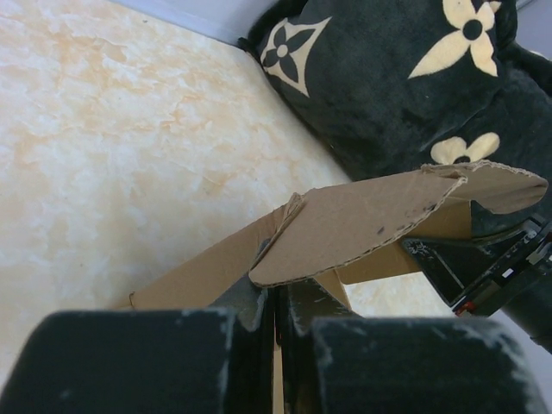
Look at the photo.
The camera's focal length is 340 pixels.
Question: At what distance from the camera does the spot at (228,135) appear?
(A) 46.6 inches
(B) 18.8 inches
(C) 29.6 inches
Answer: B

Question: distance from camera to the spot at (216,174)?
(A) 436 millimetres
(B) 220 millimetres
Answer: A

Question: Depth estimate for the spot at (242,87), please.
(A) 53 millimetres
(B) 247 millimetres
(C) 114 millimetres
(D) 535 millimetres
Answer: D

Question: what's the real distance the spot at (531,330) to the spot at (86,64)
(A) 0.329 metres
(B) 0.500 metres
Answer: B

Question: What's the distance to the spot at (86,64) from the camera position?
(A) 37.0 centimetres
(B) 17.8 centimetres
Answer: A

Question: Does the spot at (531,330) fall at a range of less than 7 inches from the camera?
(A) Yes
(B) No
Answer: B

